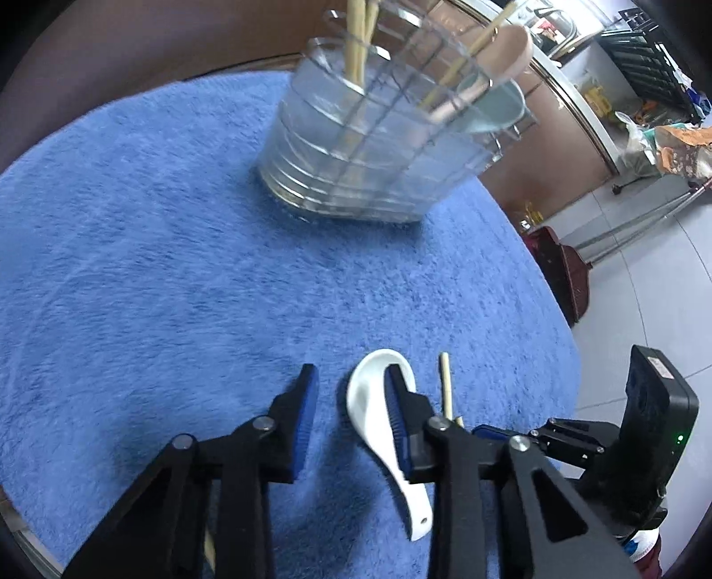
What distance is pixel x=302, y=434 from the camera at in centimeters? 8.3
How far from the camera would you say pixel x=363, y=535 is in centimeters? 11.4
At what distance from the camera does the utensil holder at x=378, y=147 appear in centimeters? 12.2
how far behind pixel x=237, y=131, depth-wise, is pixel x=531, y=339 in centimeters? 9.3
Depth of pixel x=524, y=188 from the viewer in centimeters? 87.2
